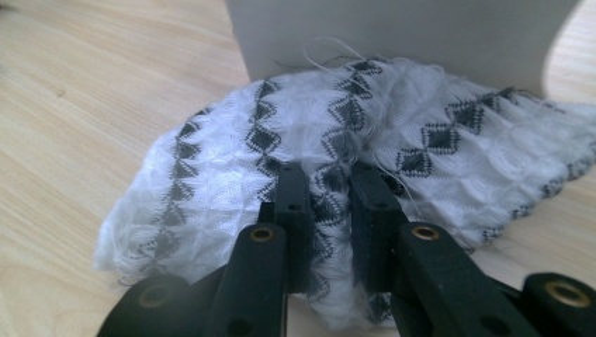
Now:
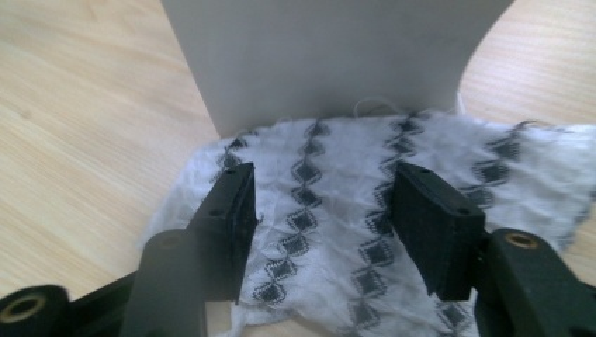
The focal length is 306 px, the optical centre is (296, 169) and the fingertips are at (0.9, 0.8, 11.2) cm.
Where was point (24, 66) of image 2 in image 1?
[57, 44]
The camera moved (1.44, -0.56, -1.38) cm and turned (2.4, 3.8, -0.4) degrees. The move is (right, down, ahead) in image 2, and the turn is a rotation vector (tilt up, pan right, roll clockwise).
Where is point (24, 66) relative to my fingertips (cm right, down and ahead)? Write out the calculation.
In image 1: (57, 44)
Lens distortion: small
With the camera's turn undone = (57, 44) rotated by (-2.4, -3.8, 0.4) degrees = (28, 50)
Disparity in y = 50 − 66 = -16 px
Pixels from centre = 50 − 169 = -119 px
Depth = (focal length × move down − pixels from centre × move ahead) / disparity = (306 × (-0.56) − (-119) × (-1.38)) / (-16) = (-171.36 − 164.22) / (-16) = -335.58 / (-16) = 21.0 cm
Right of the camera ≈ -18.9 cm
Down from the camera ≈ -7.1 cm
From the fingertips = (right, down, depth) − fingertips = (-18.9, -7.1, 21.0) − (0.9, 0.8, 11.2) = (-19.8, -7.9, 9.8) cm
Between the fingers? no
